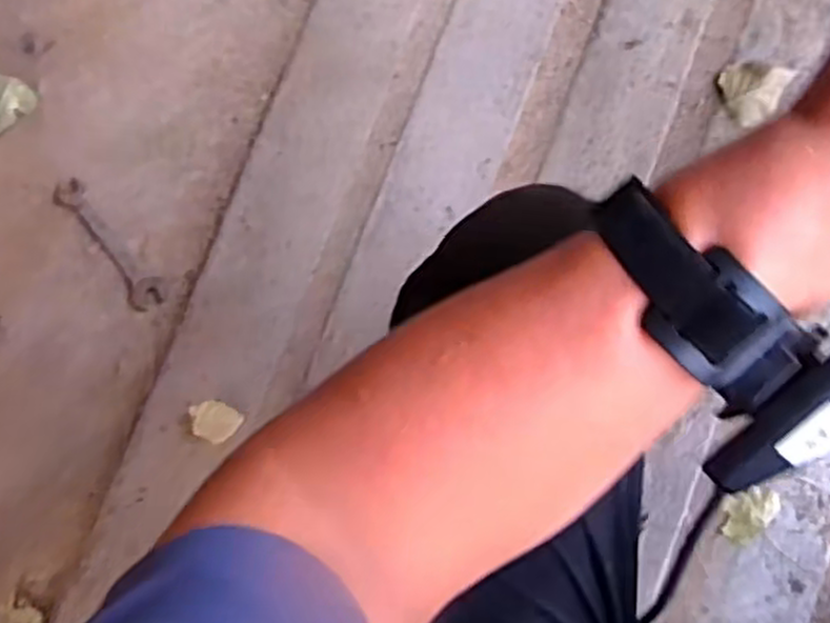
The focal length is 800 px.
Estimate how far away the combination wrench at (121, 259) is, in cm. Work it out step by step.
Opposite edges: (63, 182), (157, 308)
Physical size across the line of sight ≈ 17.9 cm
Apparent size = √((157 − 63)² + (308 − 182)²) = 157 px
Distance = focal length × physical size ÷ apparent size = 800 × 17.9 ÷ 157 = 91.2 cm
